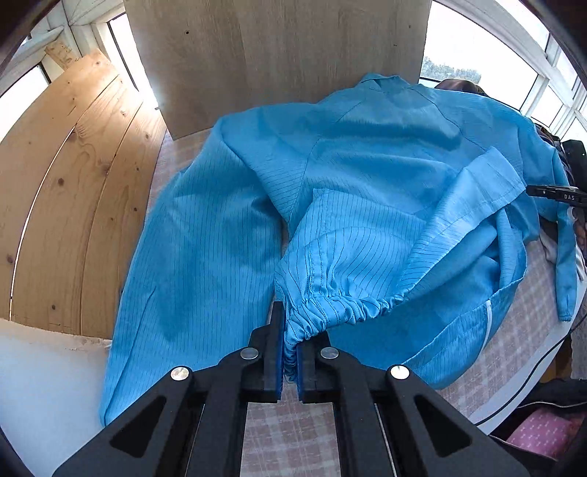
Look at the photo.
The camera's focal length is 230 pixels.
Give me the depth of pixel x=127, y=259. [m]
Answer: Close to 0.259m.
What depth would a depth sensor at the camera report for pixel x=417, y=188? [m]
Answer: Maybe 0.258m.
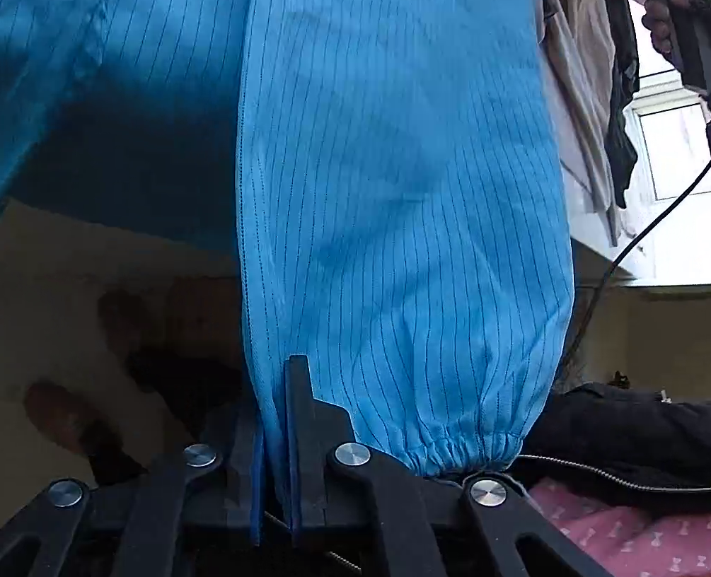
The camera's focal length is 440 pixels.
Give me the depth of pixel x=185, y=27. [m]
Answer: Close to 0.104m.
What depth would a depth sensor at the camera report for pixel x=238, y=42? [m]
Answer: Maybe 0.114m.
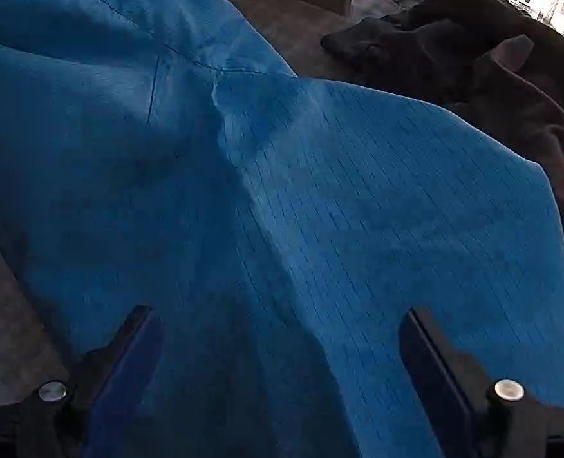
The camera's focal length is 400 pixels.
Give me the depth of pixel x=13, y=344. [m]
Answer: Close to 0.304m.
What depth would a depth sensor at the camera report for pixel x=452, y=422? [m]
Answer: Maybe 0.072m.
